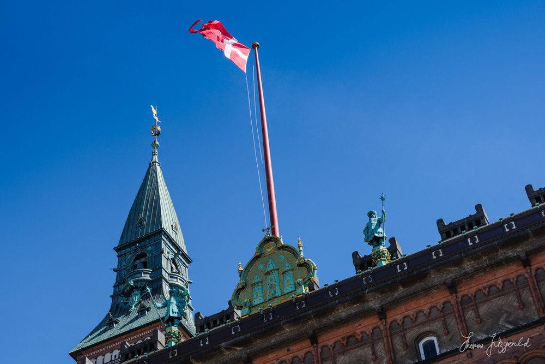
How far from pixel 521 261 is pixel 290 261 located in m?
13.4

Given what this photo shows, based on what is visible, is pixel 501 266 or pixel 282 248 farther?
pixel 282 248

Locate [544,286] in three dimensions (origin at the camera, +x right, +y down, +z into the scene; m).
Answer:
(11.75, 4.53, 42.00)

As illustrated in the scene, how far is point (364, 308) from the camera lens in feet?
149

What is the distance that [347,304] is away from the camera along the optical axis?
1801 inches

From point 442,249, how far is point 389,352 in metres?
5.38

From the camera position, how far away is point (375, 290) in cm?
4528

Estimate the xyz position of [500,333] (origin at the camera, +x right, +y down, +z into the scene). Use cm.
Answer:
(970, 646, 4138)

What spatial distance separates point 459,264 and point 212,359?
13.1m

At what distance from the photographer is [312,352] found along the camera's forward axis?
45781 millimetres

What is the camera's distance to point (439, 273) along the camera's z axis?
44.4 meters

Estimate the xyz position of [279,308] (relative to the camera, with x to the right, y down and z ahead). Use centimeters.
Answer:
(36, 619, 4756)

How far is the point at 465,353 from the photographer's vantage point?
41.6m

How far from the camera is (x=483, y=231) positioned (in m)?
44.3

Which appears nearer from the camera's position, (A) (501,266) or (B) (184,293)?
(A) (501,266)

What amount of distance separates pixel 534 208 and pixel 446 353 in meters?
7.70

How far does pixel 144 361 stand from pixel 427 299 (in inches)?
606

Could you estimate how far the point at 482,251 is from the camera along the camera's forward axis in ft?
143

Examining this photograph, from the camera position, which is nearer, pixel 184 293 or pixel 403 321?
pixel 403 321

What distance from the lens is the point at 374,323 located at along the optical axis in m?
45.0

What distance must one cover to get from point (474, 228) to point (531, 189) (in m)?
3.35
